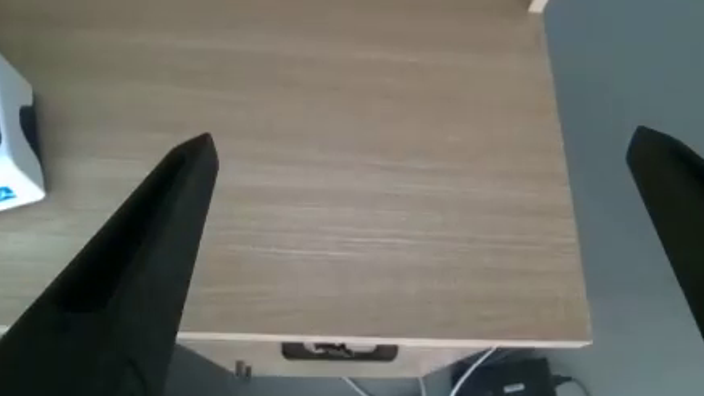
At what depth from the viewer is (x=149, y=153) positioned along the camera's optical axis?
1.466 feet

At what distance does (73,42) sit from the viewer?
1.569 feet

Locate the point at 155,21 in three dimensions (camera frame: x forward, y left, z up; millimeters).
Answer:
(497, 184, 167)

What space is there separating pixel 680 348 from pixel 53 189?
130.1cm

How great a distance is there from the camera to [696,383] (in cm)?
115.7

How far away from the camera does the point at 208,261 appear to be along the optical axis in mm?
411

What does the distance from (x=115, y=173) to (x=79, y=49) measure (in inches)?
5.15

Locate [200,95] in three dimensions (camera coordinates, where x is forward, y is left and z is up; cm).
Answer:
(47.2, 13.4, 9.2)

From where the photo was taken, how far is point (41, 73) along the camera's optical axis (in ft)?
1.516

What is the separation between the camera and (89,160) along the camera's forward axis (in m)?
0.439

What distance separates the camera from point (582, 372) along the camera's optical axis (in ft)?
3.765

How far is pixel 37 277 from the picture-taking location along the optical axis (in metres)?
0.404

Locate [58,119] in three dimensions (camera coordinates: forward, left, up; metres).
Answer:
(0.448, 0.245, 0.066)

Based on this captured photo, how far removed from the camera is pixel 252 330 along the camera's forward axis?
39.2 cm
